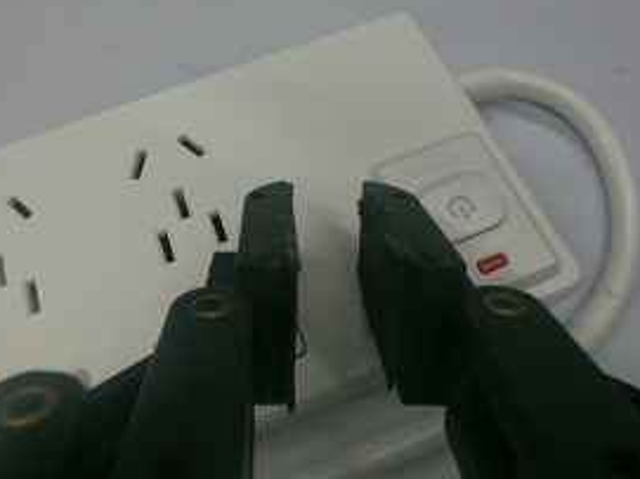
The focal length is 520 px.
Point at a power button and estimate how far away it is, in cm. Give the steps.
Pixel: (459, 201)
Endpoints: (451, 177), (473, 234)
Size in the image = √((473 - 451)² + (234 - 177)²) = 61 px
Real size ≈ 1.4 cm
Distance from the camera = focal length · real size / size in the image = 520 · 1.4 / 61 = 11.9 cm
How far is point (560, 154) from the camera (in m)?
0.148
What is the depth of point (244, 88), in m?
0.135
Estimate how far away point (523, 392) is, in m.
0.054
